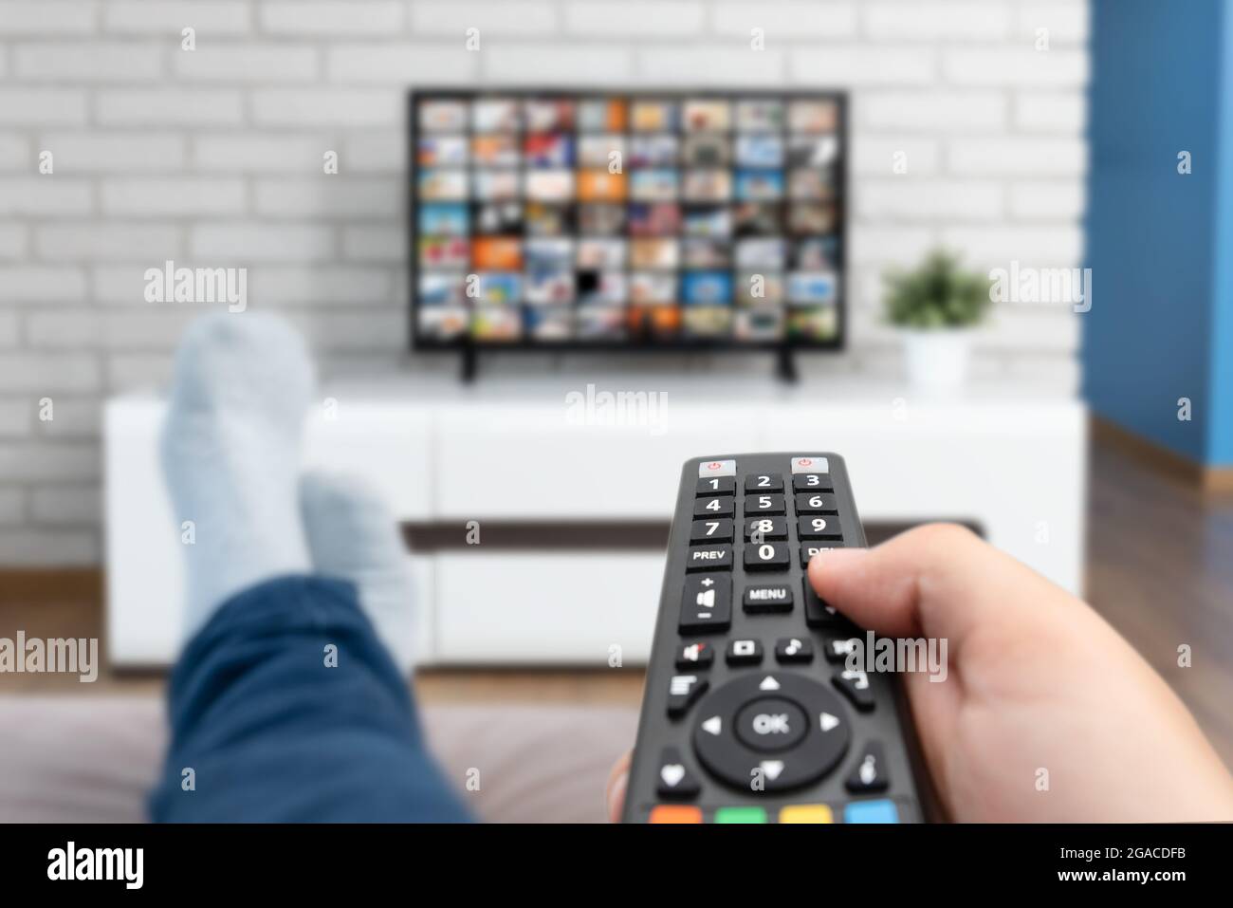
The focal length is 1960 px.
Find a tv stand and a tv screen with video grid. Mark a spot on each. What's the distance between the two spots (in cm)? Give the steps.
Tv stand: pixel (607, 491), depth: about 324.3 cm
Tv screen with video grid: pixel (628, 220), depth: about 350.0 cm
Gap in the image plane: about 48.0 cm
Depth gap = 350.0 - 324.3 = 25.7 cm
Straight-line distance = sqrt(gap in the image plane^2 + depth gap^2) = sqrt(48.0^2 + 25.7^2) = 54.4 cm
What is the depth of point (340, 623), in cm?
180.2
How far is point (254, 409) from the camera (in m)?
2.657
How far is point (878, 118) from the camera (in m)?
3.661
